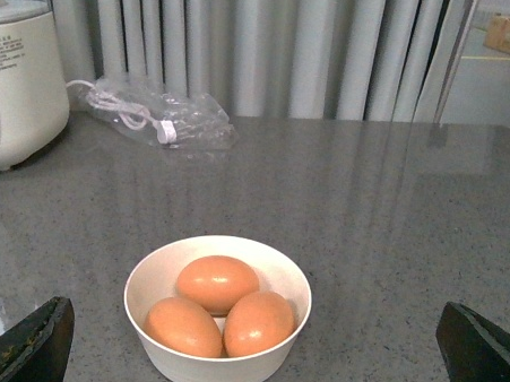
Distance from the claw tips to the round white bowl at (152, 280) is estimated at 22 cm.
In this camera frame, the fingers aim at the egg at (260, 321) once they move down.
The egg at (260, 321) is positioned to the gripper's right.
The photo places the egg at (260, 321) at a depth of 26 cm.
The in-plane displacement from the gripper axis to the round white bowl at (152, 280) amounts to 5 cm to the left and 13 cm down.
